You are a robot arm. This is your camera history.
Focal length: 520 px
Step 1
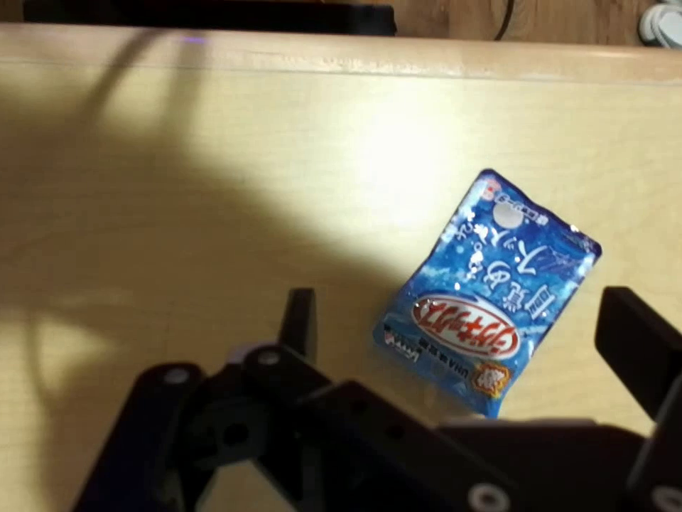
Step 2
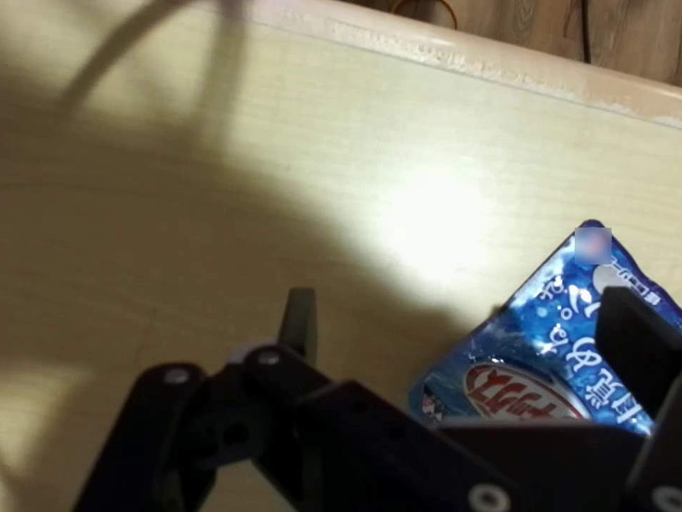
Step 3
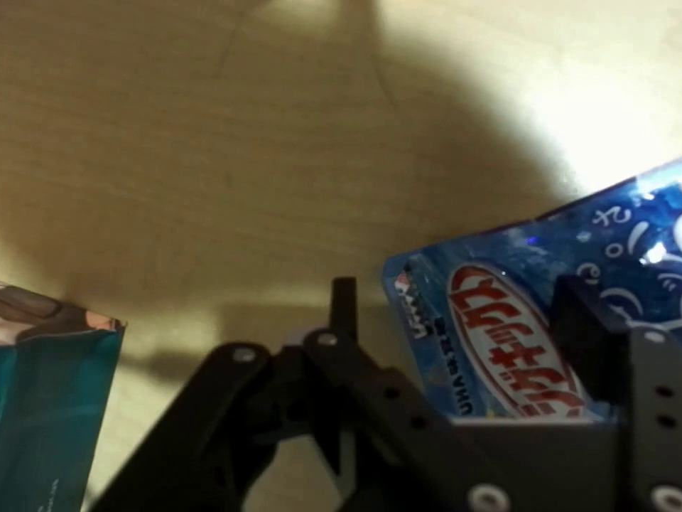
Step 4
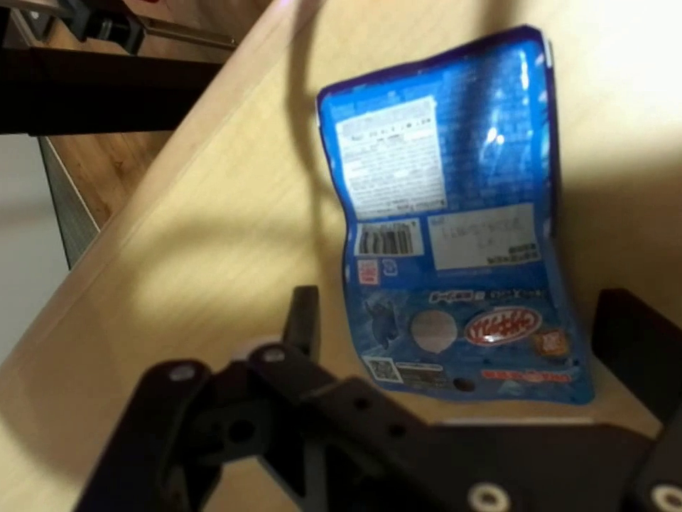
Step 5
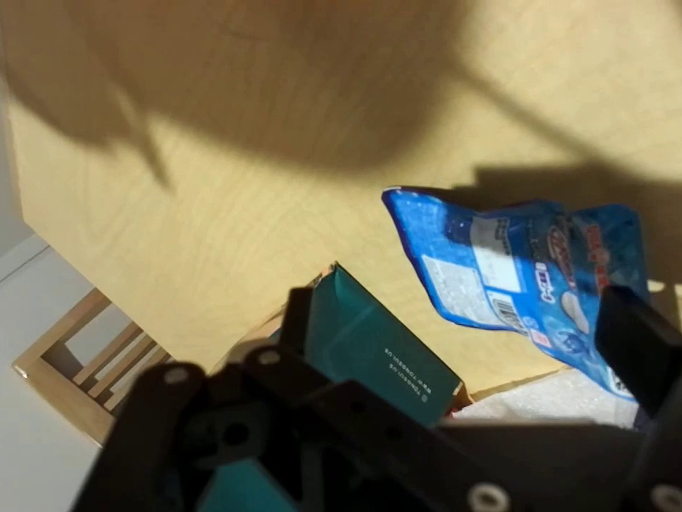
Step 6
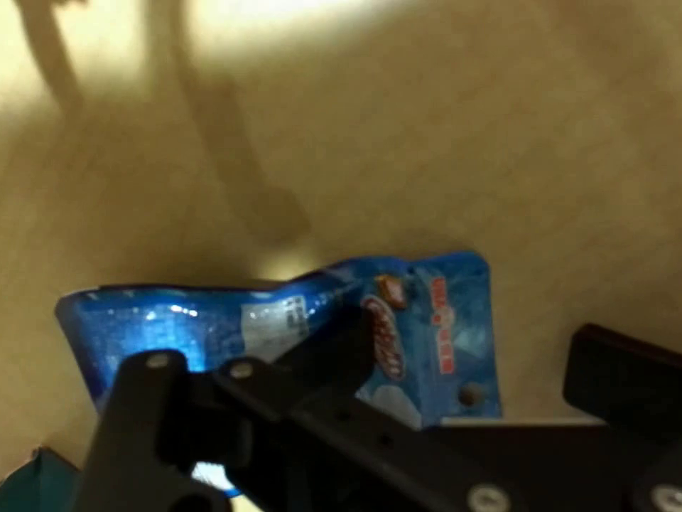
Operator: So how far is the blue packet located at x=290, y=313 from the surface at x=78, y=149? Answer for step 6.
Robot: 8.0 cm
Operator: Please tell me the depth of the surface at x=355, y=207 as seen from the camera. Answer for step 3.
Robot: 20.0 cm
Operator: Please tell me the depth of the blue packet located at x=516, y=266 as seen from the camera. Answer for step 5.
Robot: 20.4 cm
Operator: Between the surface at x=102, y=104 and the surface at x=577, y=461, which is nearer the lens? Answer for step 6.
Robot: the surface at x=577, y=461
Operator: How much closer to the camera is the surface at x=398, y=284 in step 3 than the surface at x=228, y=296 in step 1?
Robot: 10.9 cm
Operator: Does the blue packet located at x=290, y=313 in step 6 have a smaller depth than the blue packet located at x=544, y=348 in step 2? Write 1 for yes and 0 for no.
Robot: 1
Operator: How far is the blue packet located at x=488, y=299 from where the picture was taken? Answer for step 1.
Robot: 30.1 cm
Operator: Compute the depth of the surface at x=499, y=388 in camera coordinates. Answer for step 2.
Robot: 23.1 cm
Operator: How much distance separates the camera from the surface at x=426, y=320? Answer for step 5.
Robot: 30.9 cm
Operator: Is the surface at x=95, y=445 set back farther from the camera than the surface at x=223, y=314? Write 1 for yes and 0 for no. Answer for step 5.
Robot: 1
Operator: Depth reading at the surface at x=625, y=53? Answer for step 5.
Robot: 14.8 cm
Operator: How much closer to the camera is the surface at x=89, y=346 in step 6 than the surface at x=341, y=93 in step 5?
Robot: 8.5 cm
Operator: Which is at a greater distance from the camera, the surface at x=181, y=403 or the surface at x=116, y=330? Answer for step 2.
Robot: the surface at x=116, y=330
